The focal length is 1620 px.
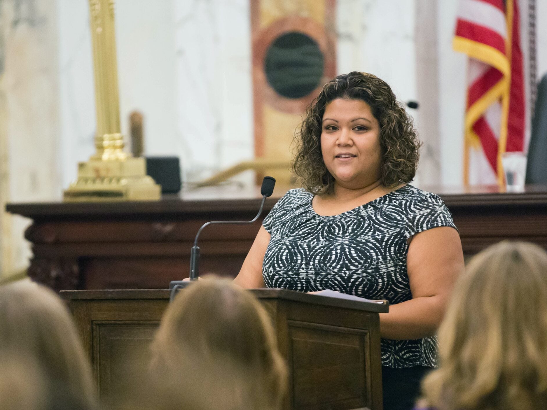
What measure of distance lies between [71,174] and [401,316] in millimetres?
9098

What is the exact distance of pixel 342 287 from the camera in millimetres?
4839

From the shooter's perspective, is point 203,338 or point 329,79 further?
point 329,79

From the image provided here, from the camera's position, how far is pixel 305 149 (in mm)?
5531

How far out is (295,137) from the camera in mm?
5699

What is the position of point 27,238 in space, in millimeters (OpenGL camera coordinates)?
(-1083, -150, -7157)

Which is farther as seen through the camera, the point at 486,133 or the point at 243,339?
the point at 486,133

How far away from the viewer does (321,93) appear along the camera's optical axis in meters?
5.35

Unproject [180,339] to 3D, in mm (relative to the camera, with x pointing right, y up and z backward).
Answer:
(-139, -201, -2422)

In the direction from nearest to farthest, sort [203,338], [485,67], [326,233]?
[203,338]
[326,233]
[485,67]

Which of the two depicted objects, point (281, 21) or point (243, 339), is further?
point (281, 21)

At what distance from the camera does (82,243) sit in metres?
7.13

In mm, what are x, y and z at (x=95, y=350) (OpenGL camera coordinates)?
(-434, -356, -3965)

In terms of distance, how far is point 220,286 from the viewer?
254cm

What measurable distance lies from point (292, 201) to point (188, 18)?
25.0ft

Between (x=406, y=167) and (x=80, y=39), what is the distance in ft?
27.8

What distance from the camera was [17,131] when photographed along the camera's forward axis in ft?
40.2

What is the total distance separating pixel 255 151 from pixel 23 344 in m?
10.6

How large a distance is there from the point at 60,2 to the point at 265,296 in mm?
10002

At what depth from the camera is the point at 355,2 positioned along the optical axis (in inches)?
496

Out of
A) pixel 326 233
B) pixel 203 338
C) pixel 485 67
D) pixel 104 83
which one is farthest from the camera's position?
pixel 485 67

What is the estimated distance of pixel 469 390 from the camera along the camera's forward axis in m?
2.48

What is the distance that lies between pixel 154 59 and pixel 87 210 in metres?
6.41
